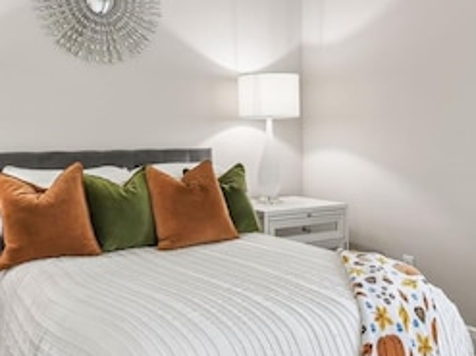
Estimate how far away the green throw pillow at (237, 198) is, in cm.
294.1
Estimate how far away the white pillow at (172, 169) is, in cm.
320.3
